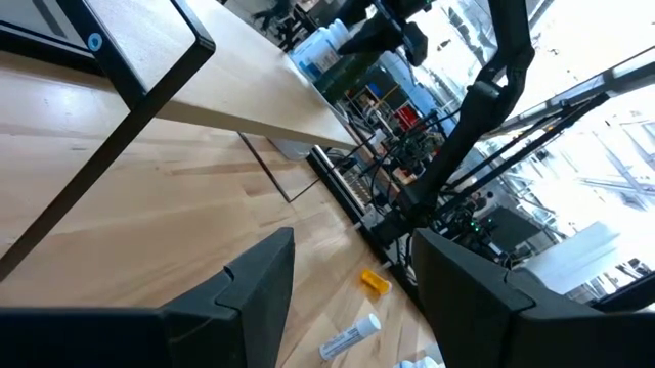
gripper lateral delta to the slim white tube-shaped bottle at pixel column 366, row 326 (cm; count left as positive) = -2.7
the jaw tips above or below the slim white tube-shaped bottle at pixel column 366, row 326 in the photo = above
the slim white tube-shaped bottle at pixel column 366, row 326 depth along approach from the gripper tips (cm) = 17.5
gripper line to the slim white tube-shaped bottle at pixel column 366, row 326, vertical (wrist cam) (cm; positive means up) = -19.6
